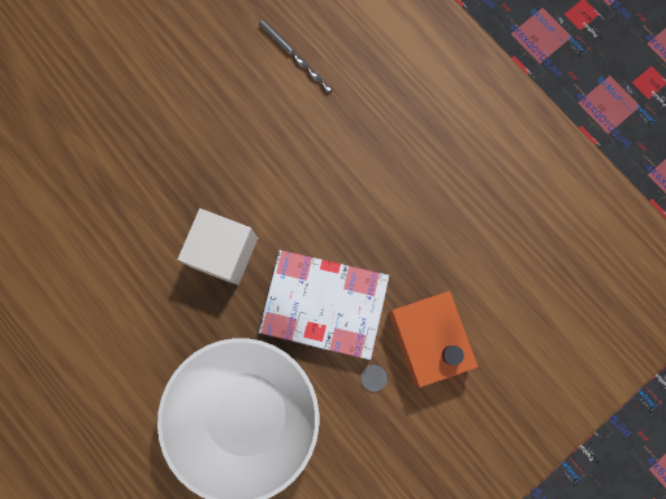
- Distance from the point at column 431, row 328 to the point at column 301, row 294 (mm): 104
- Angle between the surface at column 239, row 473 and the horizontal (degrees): 46
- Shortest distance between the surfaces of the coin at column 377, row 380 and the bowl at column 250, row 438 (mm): 47
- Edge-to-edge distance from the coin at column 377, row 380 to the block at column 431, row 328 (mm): 18
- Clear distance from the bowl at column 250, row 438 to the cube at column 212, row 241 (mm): 44
